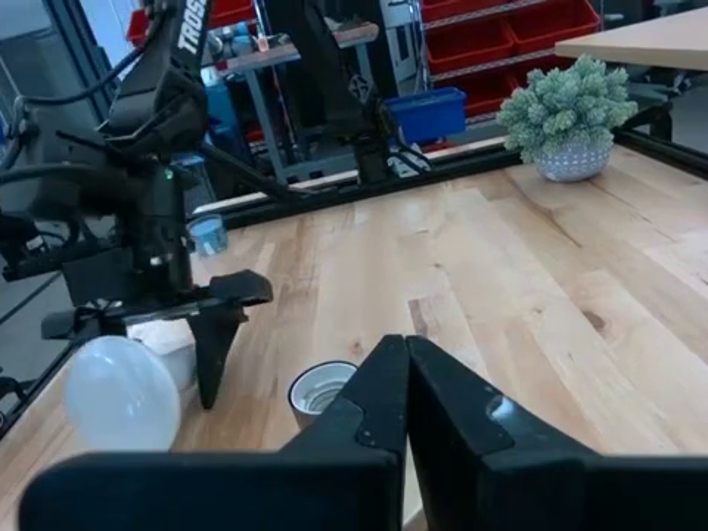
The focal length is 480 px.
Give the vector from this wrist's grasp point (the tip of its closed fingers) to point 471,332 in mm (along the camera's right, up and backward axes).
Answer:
(82, -34, -276)

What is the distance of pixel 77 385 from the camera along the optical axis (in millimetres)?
292

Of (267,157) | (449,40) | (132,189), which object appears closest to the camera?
(132,189)

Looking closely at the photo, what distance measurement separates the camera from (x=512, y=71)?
95.44 inches

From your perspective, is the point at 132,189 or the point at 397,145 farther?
the point at 397,145

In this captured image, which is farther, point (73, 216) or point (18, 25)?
point (18, 25)

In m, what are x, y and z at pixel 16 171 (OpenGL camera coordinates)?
(-0.217, 0.060, -0.312)

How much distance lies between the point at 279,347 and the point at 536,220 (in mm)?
313

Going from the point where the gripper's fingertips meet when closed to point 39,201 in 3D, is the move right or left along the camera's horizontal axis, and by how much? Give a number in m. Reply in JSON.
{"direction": "left", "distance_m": 0.218}

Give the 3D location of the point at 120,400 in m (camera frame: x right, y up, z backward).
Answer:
(-0.139, -0.081, -0.287)

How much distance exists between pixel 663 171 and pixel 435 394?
62.3 centimetres

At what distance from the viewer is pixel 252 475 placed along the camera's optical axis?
1.38 inches

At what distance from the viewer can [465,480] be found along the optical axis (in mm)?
63

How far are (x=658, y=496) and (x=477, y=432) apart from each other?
29 millimetres

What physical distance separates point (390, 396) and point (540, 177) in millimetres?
627

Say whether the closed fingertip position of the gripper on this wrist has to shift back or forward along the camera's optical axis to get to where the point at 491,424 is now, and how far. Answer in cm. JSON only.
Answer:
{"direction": "back", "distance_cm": 4.3}

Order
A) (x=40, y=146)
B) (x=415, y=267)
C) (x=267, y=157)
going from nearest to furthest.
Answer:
1. (x=40, y=146)
2. (x=415, y=267)
3. (x=267, y=157)

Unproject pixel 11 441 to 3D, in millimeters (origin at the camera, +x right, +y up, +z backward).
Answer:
(-281, -144, -393)

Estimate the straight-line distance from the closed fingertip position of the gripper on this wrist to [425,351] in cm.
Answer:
1.4

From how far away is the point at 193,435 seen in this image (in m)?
0.351

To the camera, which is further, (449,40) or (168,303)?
(449,40)

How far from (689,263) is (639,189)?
0.170m

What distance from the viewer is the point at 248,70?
7.431 ft

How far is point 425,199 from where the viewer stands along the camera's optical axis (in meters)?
0.663

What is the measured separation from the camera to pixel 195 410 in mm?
377

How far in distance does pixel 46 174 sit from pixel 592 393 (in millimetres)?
379

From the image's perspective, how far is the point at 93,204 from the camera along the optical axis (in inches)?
13.64
